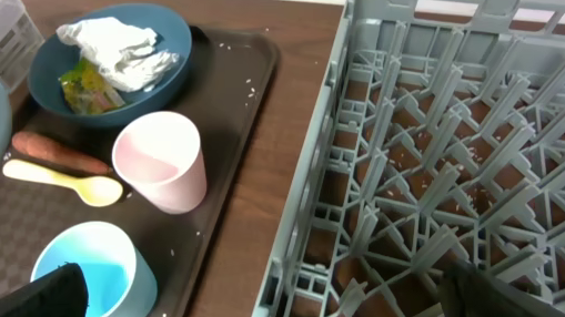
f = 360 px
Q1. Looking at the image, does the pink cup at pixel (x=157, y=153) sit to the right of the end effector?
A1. No

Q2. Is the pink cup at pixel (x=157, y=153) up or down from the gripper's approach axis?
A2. Down

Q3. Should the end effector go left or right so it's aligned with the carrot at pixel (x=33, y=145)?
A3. Left

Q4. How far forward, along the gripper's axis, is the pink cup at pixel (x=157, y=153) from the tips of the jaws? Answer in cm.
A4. About 24.8cm

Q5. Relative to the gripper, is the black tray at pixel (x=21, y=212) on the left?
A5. Yes

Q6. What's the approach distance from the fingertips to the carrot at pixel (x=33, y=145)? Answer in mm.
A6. About 296mm

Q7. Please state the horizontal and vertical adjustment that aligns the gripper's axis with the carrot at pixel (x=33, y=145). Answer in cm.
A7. Left by 25.0cm, then down by 7.9cm

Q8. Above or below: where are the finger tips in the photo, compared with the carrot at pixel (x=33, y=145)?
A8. Below

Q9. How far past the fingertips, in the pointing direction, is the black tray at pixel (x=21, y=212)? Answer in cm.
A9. About 25.2cm

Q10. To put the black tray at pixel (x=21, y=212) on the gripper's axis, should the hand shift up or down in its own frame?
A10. Down

